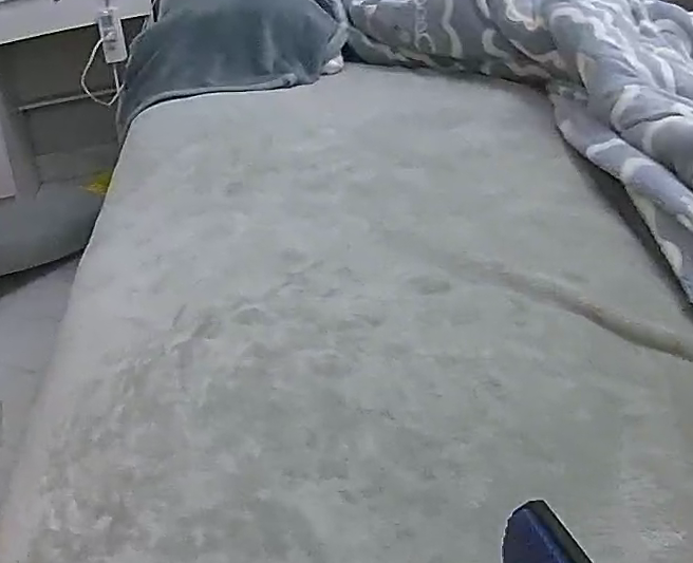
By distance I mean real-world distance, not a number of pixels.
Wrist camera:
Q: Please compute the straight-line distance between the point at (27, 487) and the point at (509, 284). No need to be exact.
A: 35 centimeters
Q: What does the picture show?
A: A bed with a pale grey fuzzy cover, a darker grey pillow and a bunched-up patterned blanket at the far end, with a dark blue object at the bottom edge.
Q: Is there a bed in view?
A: Yes, there is.
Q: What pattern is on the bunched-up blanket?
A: It has curving white lines on a grey background.
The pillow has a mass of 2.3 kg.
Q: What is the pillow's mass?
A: 2.3 kg
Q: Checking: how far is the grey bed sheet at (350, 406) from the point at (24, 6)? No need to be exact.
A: 160 centimeters
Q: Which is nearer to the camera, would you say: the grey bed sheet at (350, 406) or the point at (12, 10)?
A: the grey bed sheet at (350, 406)
